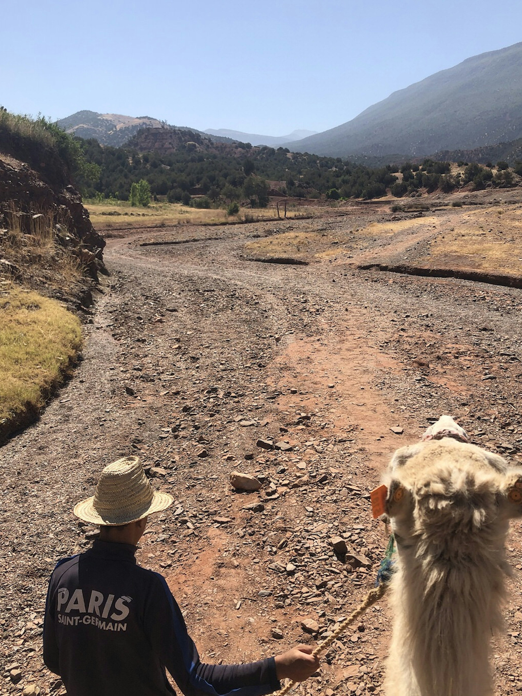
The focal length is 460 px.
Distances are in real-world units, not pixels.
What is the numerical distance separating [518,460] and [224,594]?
12.9 feet

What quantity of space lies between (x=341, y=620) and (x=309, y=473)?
2.11m

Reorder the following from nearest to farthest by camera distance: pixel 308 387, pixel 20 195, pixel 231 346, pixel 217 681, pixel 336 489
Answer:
1. pixel 217 681
2. pixel 336 489
3. pixel 308 387
4. pixel 231 346
5. pixel 20 195

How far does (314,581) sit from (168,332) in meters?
9.28

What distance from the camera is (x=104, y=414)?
27.2 ft

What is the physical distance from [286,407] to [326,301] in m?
6.99

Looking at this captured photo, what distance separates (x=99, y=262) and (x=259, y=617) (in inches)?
719

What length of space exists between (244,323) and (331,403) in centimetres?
559

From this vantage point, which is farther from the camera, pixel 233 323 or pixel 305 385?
pixel 233 323

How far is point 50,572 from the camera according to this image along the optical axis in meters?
4.96

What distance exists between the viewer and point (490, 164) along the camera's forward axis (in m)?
54.8

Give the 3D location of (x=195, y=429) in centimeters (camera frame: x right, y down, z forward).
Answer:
(-104, 131, 740)

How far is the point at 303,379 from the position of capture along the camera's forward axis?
8606mm

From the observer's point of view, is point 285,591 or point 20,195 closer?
point 285,591

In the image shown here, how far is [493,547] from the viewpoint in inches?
58.4

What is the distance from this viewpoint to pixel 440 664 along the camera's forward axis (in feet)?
4.77

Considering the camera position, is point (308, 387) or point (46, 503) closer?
point (46, 503)

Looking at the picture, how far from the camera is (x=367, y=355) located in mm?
9546

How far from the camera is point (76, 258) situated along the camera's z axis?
56.8 feet

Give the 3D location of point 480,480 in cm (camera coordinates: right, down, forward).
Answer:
(71, 43, 148)

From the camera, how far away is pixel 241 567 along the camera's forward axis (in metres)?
4.49

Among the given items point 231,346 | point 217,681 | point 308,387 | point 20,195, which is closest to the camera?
point 217,681

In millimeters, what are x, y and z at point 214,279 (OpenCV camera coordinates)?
(-1784, -2635, 18088)
